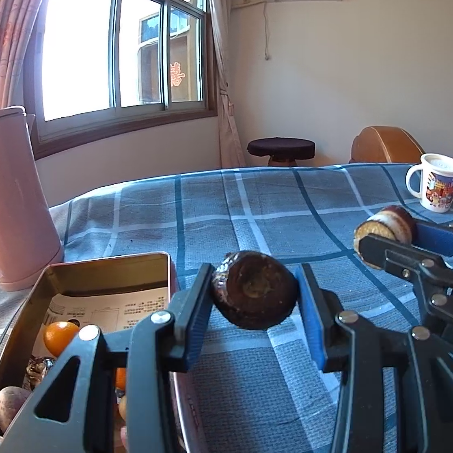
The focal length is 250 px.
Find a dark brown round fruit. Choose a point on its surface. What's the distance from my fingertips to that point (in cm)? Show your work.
Where the fingertips would meet: pixel (254, 271), depth ≈ 13.1 cm
Dark brown round fruit: pixel (253, 289), depth ≈ 10.0 cm
Forward = object depth - fingertip depth = 10.0 - 13.1 = -3.1 cm
Right of the fingertips ≈ 0.0 cm
Down from the fingertips ≈ -0.1 cm
Distance = √(forward² + right² + down²) = √((-3.1)² + 0.0² + (-0.1)²) = 3.1 cm
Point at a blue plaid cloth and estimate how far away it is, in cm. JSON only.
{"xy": [265, 401], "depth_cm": 13.1}
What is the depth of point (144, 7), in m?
1.192
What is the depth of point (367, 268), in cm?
26.6
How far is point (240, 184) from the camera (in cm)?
40.9
